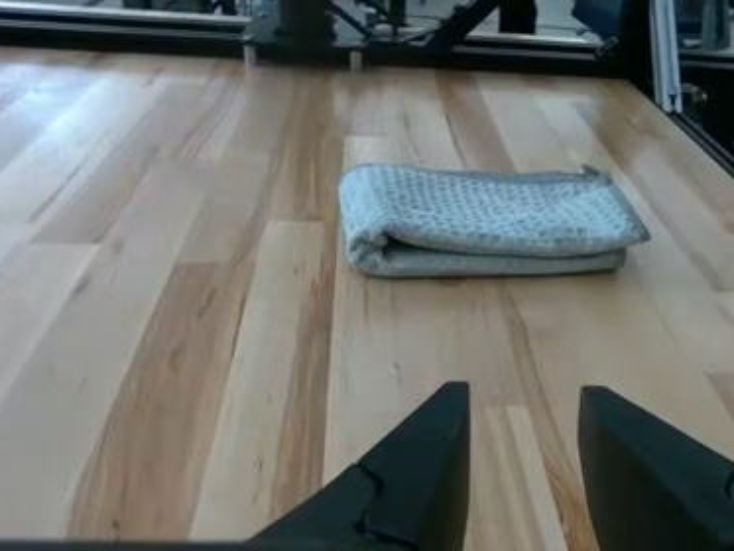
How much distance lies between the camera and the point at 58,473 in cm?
25.9

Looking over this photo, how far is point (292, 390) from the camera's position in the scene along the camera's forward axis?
0.993ft

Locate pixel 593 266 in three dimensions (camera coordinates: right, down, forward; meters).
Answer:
(0.148, -0.006, 0.400)

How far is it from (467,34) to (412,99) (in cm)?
19.3

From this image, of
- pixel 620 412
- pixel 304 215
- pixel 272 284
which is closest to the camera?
pixel 620 412

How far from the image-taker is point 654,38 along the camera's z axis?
74.4 centimetres

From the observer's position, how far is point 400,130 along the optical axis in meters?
0.619

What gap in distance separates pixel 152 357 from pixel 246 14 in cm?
60.6

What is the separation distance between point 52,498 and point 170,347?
9.0cm

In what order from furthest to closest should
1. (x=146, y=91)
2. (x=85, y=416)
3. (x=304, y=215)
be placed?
(x=146, y=91) → (x=304, y=215) → (x=85, y=416)

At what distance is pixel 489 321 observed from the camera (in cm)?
36.2

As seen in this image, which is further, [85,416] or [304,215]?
[304,215]

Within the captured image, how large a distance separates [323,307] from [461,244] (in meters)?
0.094

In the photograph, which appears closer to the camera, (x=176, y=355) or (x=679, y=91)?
(x=176, y=355)

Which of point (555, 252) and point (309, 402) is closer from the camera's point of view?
point (309, 402)

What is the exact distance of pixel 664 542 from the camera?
6.6 centimetres

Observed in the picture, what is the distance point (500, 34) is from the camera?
87.1 centimetres

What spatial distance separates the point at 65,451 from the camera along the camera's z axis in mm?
268

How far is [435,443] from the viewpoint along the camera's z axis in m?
0.080

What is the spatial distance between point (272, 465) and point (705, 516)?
22.1 cm

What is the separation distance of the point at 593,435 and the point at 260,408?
8.54 inches

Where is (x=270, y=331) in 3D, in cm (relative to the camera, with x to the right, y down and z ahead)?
(-4.9, 3.0, 34.4)

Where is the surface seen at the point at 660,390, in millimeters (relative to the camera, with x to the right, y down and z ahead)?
(153, 60, 311)
